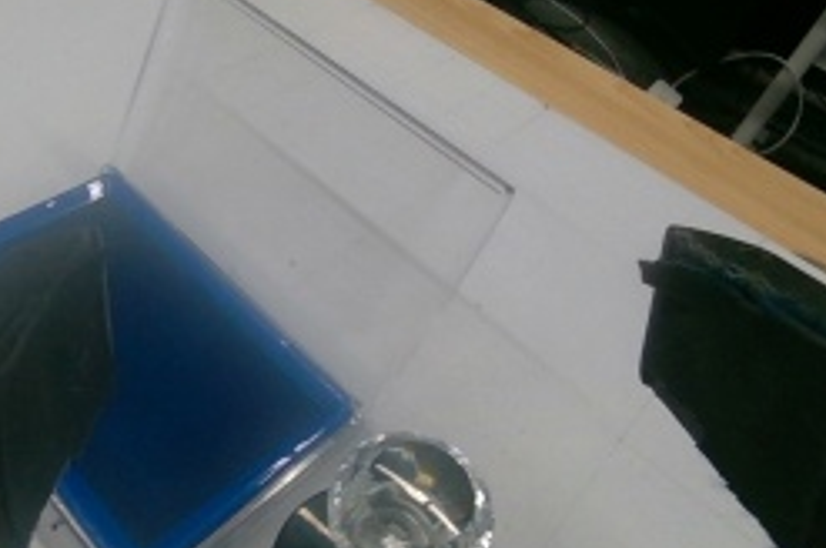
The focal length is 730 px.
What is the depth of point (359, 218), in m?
0.229
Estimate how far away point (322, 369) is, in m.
0.233
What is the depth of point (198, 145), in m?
0.262
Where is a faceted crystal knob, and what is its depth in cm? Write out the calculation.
Pixel: (406, 502)
Edge pixels: (329, 517), (493, 517)
Span in pixels = 493 - 329 = 164 px
Physical span ≈ 3.4 cm
Distance from the camera = focal length × physical span / span in pixels = 730 × 3.4 / 164 = 15.1 cm
